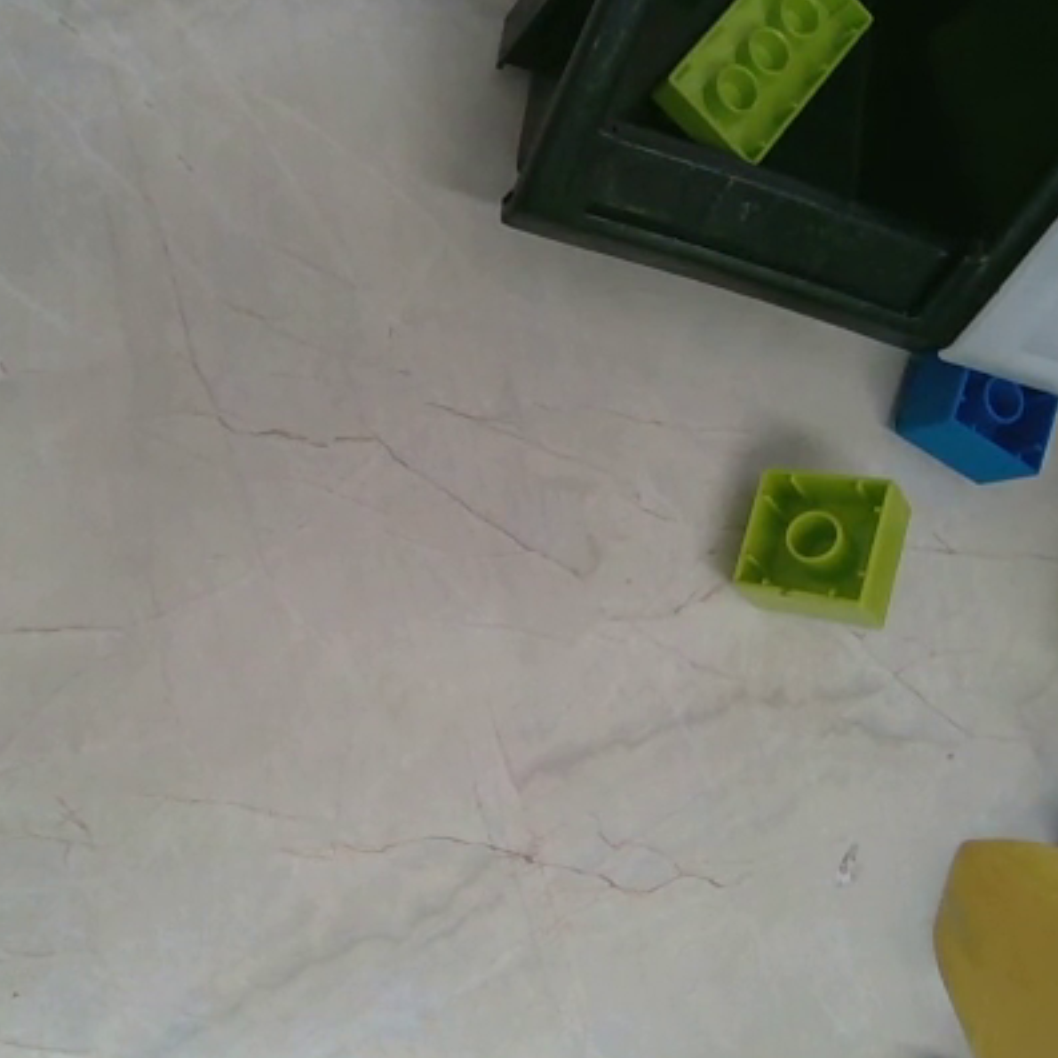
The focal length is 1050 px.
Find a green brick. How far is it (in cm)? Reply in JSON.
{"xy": [827, 534], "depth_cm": 25.1}
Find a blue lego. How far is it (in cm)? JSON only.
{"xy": [987, 427], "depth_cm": 27.4}
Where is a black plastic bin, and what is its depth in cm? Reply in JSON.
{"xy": [992, 86], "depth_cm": 25.1}
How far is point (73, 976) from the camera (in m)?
0.21
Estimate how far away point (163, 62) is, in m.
0.24
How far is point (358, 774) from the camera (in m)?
0.23
